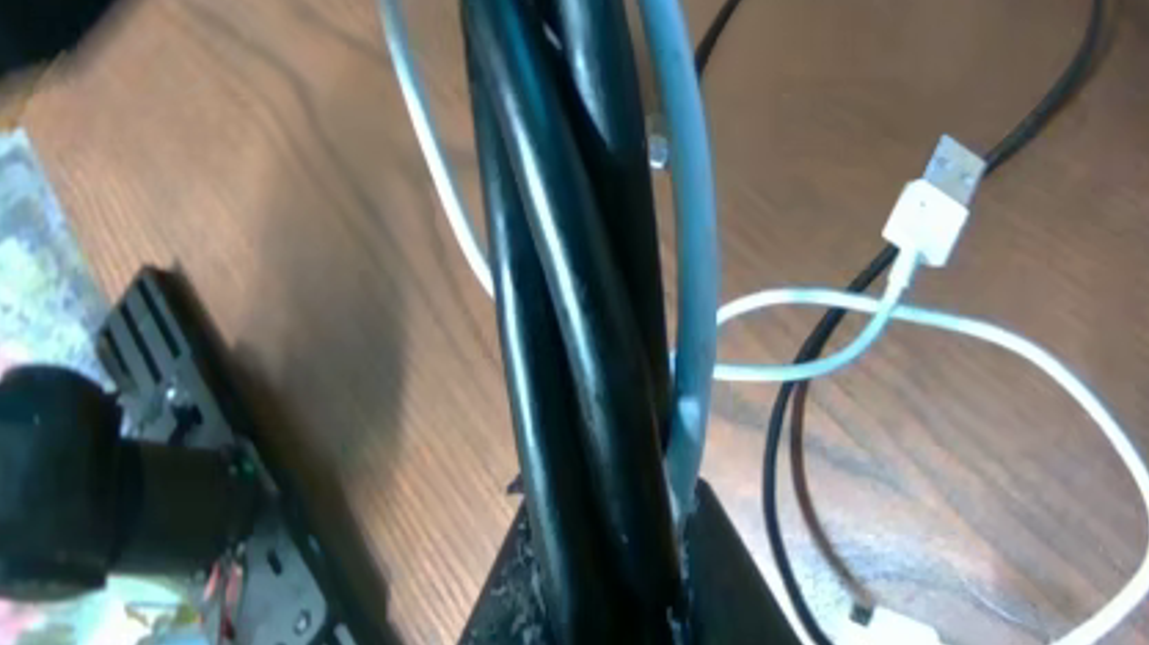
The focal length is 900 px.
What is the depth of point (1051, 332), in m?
0.301
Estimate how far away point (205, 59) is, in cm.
67.6
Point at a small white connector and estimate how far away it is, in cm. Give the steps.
Pixel: (927, 219)
Edges: (913, 248), (963, 147)
Span in the image = sqrt((963 - 913)^2 + (248 - 147)^2) = 113 px
Physical span ≈ 4.3 cm
Depth = focal length * physical span / span in the image = 900 * 4.3 / 113 = 34.2 cm
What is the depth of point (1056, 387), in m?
0.295
